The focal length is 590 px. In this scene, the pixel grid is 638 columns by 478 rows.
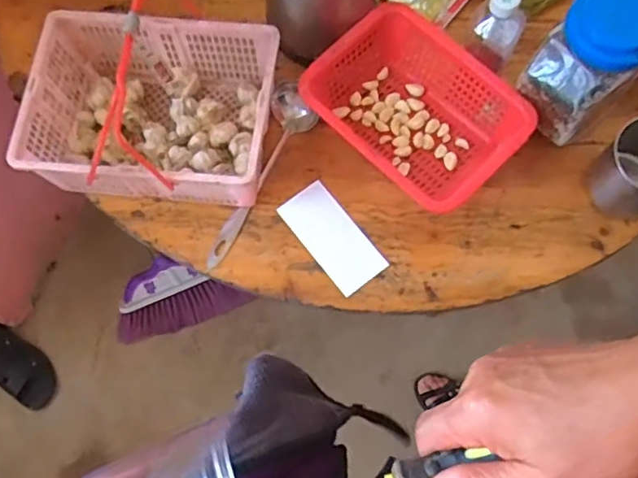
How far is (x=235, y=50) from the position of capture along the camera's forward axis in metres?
0.802

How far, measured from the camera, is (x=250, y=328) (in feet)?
4.385

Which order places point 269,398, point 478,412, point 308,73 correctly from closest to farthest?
point 478,412 < point 269,398 < point 308,73

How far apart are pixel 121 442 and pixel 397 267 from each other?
910 millimetres

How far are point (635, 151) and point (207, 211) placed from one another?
55.6 cm

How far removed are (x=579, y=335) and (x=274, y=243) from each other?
33.63 inches

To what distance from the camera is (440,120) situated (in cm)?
82.4

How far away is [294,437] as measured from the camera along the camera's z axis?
354mm

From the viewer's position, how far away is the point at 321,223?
77.4cm

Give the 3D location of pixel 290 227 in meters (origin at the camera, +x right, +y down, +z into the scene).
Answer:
(-0.036, -0.014, 0.771)

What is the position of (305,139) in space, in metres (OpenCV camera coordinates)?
(-0.018, -0.131, 0.804)

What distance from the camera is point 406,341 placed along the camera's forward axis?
1441mm

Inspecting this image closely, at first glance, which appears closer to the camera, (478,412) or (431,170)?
(478,412)

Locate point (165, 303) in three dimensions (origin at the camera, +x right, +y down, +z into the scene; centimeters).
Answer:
(-34.7, 14.8, 133.6)

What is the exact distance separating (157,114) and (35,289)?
75.6 cm

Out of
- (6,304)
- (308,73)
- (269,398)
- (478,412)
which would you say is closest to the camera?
(478,412)

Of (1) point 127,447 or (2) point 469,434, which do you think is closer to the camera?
(2) point 469,434

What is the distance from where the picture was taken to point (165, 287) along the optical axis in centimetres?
129.9

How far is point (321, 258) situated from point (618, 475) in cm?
53.3

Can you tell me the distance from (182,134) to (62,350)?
808 mm

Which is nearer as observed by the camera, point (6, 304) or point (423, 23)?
point (423, 23)

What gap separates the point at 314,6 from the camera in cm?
75.0

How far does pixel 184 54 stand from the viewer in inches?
31.69
